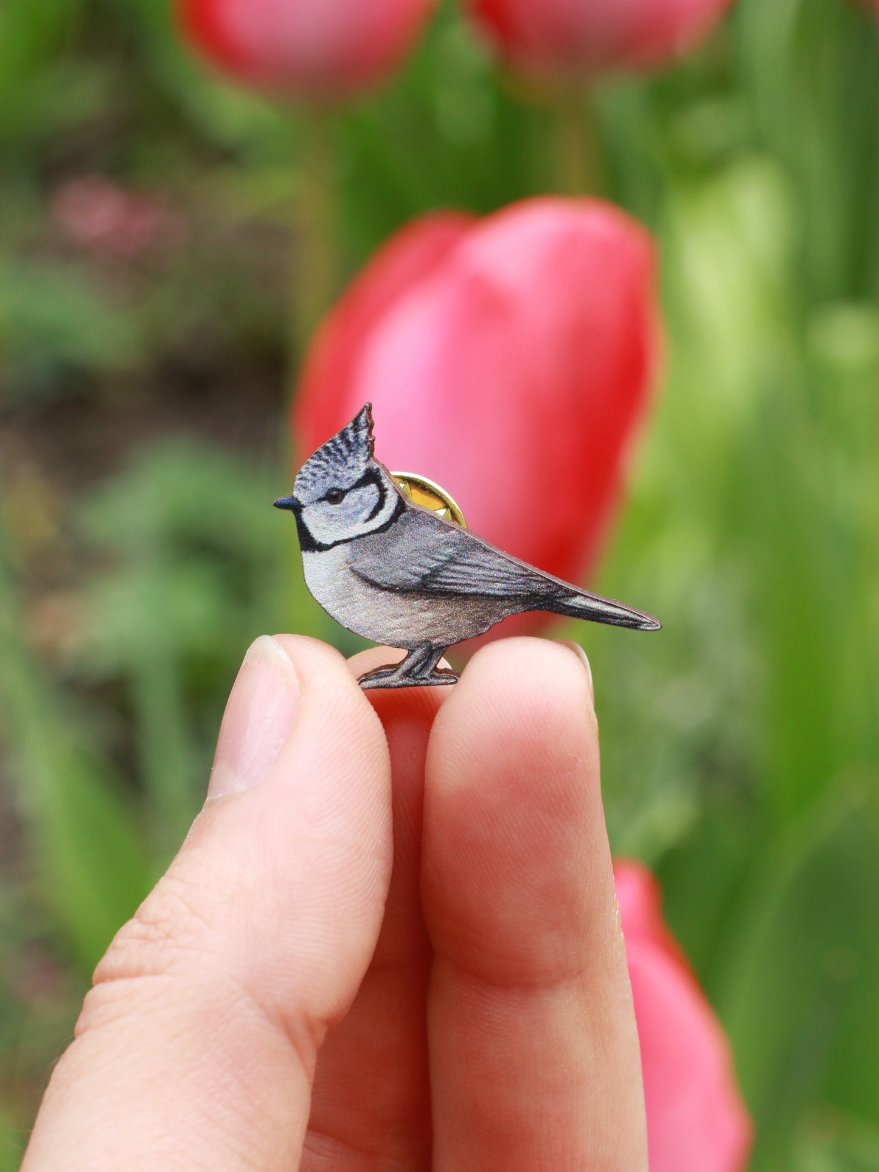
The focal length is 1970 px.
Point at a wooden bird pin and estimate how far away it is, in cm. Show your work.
Position in the image: (412, 565)
Opposite edges: (281, 498), (657, 628)
Size in the image = sqrt((657 - 281)**2 + (628 - 498)**2) = 398 px
Real size ~ 3.8 cm
Distance from the camera = focal length * real size / size in the image = 1970 * 3.8 / 398 = 18.8 cm
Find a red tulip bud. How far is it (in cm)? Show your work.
Position in the image: (502, 367)
Opposite edges: (414, 223), (600, 539)
Size in the image = sqrt((600 - 414)**2 + (539 - 223)**2) = 367 px
Real size ~ 4.2 cm
Distance from the camera = focal length * real size / size in the image = 1970 * 4.2 / 367 = 22.5 cm
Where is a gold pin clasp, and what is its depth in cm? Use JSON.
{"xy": [430, 497], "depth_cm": 19.8}
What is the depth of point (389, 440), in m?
0.224
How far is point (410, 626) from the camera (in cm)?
19.2
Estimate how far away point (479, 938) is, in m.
0.192
